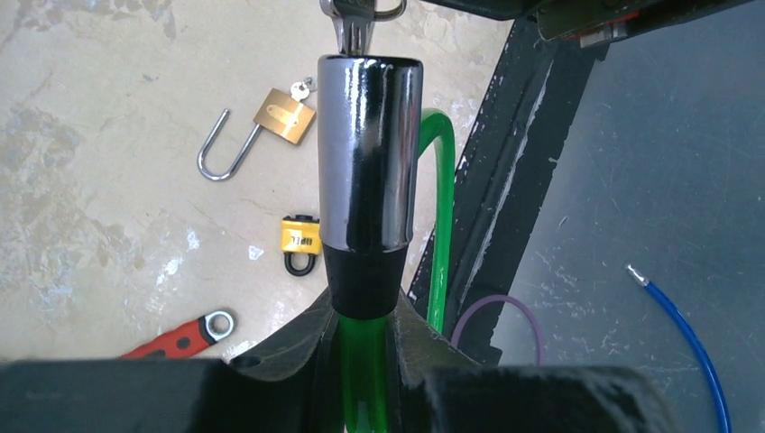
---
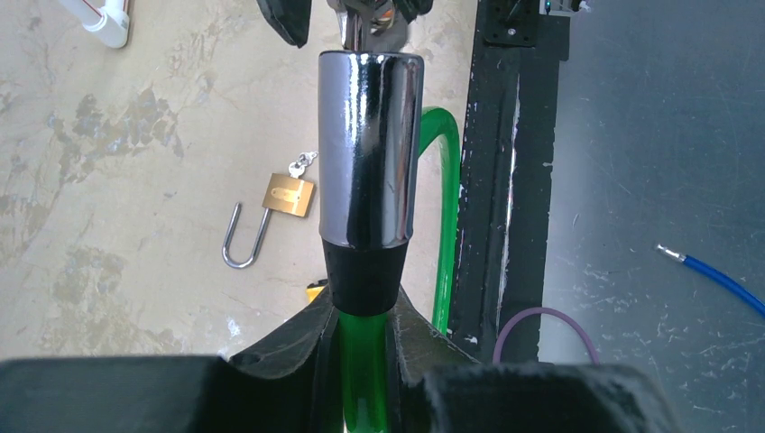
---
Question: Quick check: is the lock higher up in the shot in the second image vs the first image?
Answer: No

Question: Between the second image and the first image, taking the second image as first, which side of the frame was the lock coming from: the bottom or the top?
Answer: The bottom

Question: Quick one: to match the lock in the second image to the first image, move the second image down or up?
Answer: Up

